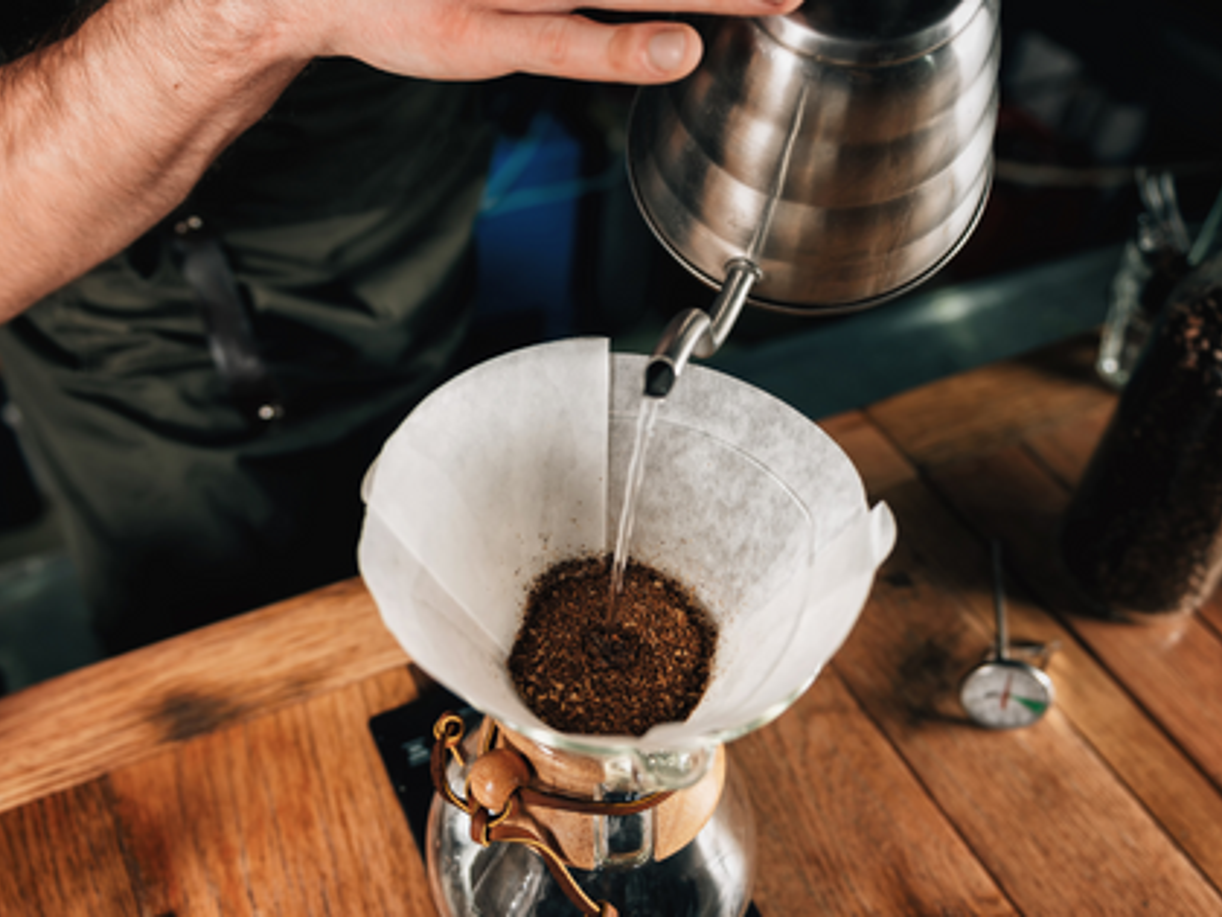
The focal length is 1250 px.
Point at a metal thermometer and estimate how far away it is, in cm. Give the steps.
Location: (1005, 676)
Edge pixels: (996, 542), (1008, 726)
Size in the image = √((1008 − 996)² + (726 − 542)²) = 184 px
True size ≈ 6.8 cm
Distance from the camera = focal length × true size / size in the image = 1250 × 6.8 / 184 = 46.2 cm
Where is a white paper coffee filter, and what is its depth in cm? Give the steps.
Location: (562, 499)
Edge pixels: (365, 493), (883, 557)
Size in the image = √((883 − 365)² + (557 − 493)²) = 522 px
True size ≈ 14.9 cm
Distance from the camera = focal length × true size / size in the image = 1250 × 14.9 / 522 = 35.7 cm
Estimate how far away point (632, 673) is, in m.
0.361
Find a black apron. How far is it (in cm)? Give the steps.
Location: (321, 336)
Edge pixels: (88, 598), (443, 85)
Size in the image = √((443 − 88)² + (598 − 85)²) = 624 px
True size ≈ 30.3 cm
Distance from the camera = focal length × true size / size in the image = 1250 × 30.3 / 624 = 60.7 cm
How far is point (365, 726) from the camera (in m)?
0.451
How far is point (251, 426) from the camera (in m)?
0.614
